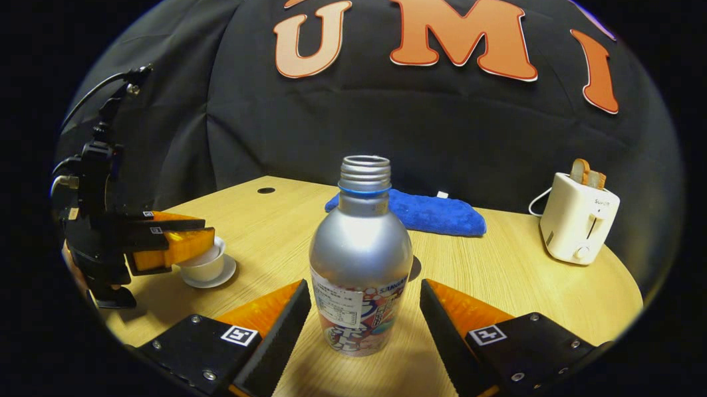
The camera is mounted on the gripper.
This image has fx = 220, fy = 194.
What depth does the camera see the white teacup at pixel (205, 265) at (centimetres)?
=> 19.6
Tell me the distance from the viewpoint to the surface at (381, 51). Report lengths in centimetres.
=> 40.0
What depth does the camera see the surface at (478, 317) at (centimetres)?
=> 8.1
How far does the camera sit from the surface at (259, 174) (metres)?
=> 0.778
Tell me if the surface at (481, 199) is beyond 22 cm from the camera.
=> yes
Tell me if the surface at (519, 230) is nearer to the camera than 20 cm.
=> no
